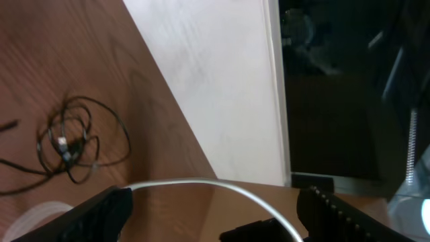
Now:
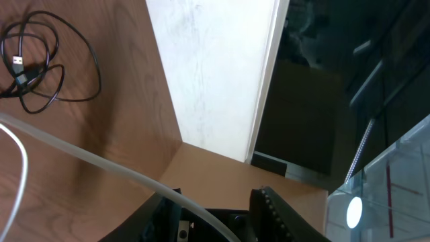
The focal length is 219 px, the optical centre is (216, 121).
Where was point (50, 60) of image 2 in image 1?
[87, 133]
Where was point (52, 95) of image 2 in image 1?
[92, 163]
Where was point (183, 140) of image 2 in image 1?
[218, 177]
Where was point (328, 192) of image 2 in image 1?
[387, 199]
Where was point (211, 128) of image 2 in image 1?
[241, 158]
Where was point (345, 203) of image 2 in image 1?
[417, 208]
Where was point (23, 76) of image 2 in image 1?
[68, 153]
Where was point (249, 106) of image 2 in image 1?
[272, 129]
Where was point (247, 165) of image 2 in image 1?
[289, 188]
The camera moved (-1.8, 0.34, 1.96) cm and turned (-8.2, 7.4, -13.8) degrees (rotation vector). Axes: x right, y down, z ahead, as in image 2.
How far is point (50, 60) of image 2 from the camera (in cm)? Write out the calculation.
Same point in image 1: (87, 133)
Lens distortion: small
With the camera's turn undone = (87, 133) rotated by (8.2, -7.4, 13.8) degrees = (49, 63)
Disparity in y = 63 - 60 = 3 px, too small to triangulate
Depth by eye: about 41.4 cm
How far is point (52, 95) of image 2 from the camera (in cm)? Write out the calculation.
Same point in image 1: (92, 163)
Lens distortion: small
With the camera's turn undone = (92, 163) rotated by (8.2, -7.4, 13.8) degrees = (49, 97)
Disparity in x = 49 - 52 = -3 px, too small to triangulate
Depth by eye: about 43.9 cm
